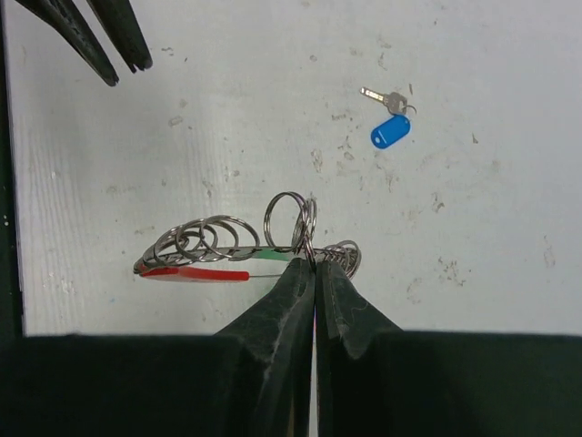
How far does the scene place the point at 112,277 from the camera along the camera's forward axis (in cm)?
28.8

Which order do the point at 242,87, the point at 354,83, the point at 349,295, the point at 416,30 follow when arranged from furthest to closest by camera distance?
the point at 416,30 > the point at 354,83 > the point at 242,87 > the point at 349,295

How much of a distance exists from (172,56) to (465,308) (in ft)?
1.151

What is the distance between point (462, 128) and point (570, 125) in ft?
0.606

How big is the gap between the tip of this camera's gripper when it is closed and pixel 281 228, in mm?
187

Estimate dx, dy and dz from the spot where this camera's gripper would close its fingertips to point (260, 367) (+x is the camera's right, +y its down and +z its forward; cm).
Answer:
(-1.2, 0.0, -10.2)

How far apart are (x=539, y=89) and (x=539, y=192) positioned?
137 mm

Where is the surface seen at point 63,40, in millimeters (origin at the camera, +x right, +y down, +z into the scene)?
(-170, -133, 307)

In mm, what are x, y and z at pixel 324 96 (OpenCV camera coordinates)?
(32, -114, 369)

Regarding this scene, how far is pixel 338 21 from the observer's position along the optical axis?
39.0 centimetres

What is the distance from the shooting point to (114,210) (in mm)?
297

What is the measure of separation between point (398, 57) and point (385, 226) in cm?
18.3

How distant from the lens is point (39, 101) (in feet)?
0.966

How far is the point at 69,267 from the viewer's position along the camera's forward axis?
0.925 feet

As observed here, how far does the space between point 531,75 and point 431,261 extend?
0.292m

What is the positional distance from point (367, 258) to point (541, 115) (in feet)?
1.017

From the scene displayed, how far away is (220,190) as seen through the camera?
0.323 m

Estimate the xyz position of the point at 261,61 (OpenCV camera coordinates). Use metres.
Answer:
(-0.026, -0.140, 0.355)

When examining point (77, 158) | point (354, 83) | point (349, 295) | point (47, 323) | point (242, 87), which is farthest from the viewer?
point (354, 83)

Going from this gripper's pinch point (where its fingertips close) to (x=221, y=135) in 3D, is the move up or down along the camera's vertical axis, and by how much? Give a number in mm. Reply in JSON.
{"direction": "up", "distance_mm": 87}

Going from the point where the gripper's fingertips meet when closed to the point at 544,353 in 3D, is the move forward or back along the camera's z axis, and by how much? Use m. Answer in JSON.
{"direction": "back", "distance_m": 0.118}

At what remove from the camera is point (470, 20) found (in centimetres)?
45.1

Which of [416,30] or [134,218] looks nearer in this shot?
[134,218]

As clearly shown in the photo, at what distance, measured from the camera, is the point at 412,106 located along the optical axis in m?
0.390

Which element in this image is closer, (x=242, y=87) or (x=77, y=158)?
(x=77, y=158)

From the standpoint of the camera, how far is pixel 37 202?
0.283m

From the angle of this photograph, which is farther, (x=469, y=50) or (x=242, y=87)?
(x=469, y=50)
